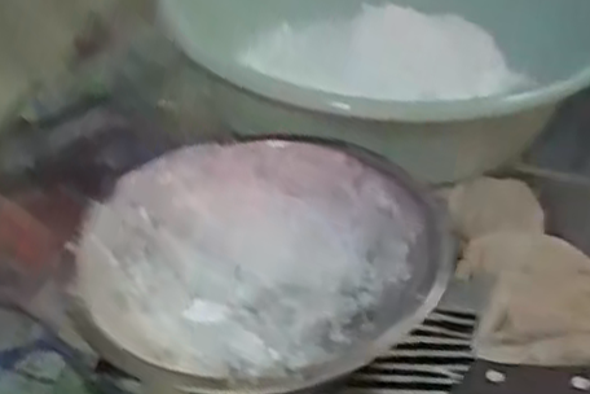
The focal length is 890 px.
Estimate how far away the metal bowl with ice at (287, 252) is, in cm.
45.2
